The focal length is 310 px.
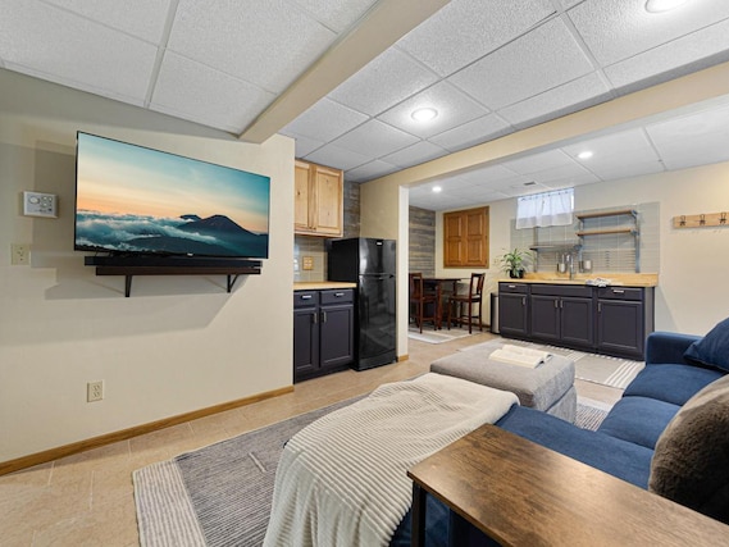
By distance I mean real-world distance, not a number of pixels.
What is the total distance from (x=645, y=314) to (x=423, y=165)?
10.3ft

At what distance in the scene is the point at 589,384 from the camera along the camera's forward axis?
3.11 metres

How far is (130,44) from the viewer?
1498 millimetres

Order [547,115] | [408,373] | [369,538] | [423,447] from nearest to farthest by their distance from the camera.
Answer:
[369,538]
[423,447]
[547,115]
[408,373]

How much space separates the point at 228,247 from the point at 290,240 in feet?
2.06

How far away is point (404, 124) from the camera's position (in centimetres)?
265

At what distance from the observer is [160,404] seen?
2.10 meters

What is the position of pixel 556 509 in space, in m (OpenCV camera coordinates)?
(0.32, 0.40, 0.54)

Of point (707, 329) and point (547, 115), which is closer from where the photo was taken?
point (547, 115)

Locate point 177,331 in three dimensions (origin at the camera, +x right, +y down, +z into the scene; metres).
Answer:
(-1.35, 0.41, 2.18)

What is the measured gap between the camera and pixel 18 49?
4.84 ft

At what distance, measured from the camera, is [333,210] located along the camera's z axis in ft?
11.8

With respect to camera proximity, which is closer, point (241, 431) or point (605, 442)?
point (605, 442)

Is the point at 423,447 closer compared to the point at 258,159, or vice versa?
the point at 423,447

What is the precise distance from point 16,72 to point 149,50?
83cm

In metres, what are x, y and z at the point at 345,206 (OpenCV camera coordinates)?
(-0.28, -0.91, 4.25)

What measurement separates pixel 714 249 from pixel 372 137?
4.16 m

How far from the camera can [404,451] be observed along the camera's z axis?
0.96 m

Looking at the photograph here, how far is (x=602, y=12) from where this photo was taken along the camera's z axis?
1.56 metres

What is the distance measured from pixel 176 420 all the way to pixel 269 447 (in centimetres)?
79

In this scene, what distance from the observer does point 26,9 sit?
1273 mm

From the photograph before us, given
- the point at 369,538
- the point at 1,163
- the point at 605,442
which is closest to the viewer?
the point at 369,538

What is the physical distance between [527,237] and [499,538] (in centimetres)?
555
